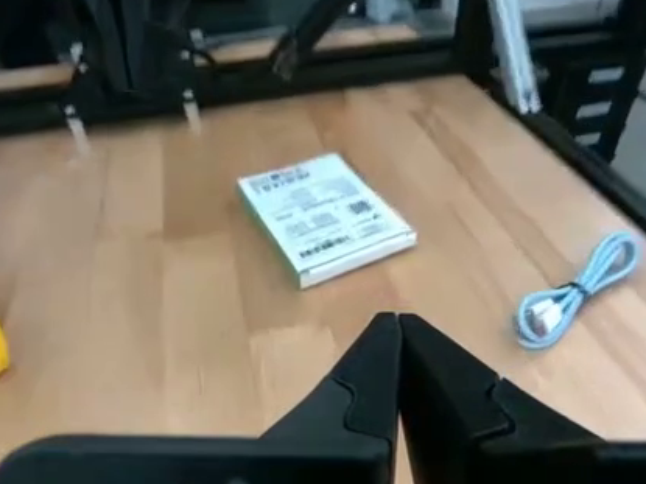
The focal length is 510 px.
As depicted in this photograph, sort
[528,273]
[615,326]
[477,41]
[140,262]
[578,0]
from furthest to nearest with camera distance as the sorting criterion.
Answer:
1. [578,0]
2. [477,41]
3. [140,262]
4. [528,273]
5. [615,326]

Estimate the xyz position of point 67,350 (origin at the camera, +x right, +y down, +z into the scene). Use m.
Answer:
(-0.145, 0.062, 0.292)

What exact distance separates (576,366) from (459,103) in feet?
1.072

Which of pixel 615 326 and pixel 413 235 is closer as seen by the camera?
pixel 615 326

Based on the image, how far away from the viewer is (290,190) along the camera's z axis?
0.376 meters

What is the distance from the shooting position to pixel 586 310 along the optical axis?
0.291 metres

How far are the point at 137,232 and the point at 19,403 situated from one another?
0.142 m

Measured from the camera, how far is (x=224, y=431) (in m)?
0.246

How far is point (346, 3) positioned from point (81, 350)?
386 millimetres

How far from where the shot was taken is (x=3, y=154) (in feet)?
1.554

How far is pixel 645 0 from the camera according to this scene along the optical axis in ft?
1.862

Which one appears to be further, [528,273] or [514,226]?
[514,226]

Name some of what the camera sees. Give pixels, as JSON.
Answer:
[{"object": "blue-silver cable", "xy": [575, 291]}]

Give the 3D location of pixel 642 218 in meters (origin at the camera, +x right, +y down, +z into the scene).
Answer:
(0.231, -0.017, 0.352)

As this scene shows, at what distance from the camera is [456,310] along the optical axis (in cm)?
29.7

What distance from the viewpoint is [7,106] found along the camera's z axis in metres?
0.512

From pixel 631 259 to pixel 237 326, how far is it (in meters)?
0.245

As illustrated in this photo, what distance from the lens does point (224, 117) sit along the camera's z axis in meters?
0.510
